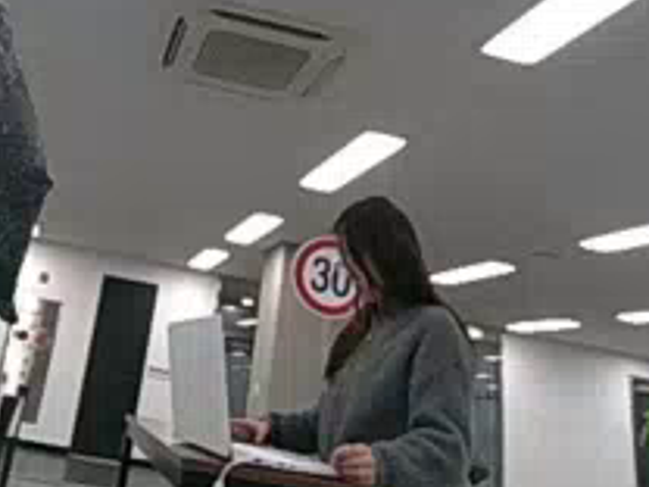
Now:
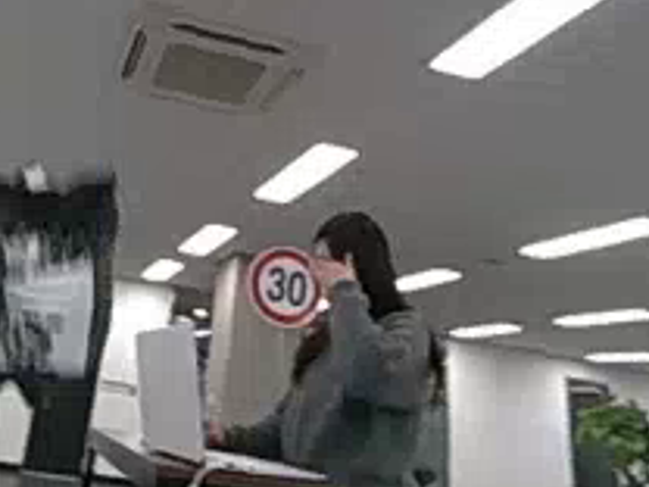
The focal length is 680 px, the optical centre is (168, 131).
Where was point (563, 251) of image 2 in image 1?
[625, 245]
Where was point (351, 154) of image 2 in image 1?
[399, 143]
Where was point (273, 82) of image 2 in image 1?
[317, 69]
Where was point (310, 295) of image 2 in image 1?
[354, 286]
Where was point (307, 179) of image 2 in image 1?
[353, 168]
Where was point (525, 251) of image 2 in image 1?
[585, 244]
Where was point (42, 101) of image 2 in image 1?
[84, 90]
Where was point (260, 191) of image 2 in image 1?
[306, 180]
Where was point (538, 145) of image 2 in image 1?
[597, 133]
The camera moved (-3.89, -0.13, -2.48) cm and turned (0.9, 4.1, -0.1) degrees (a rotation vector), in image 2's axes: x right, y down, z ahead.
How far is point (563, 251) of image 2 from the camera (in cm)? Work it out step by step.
Match in image 1: (625, 245)
Lens distortion: small
With the camera's turn undone = (625, 245) rotated by (-0.9, -4.1, 0.1) degrees = (558, 252)
Parallax in x = 558 − 563 = -5 px, too small to triangulate
Estimated depth ≈ 516.8 cm
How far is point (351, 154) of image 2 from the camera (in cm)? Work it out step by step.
Match in image 1: (399, 143)
Lens distortion: small
With the camera's turn undone = (399, 143) rotated by (-0.9, -4.1, 0.1) degrees = (346, 154)
Parallax in x = 346 − 351 = -5 px, too small to triangulate
Estimated depth ≈ 427.6 cm
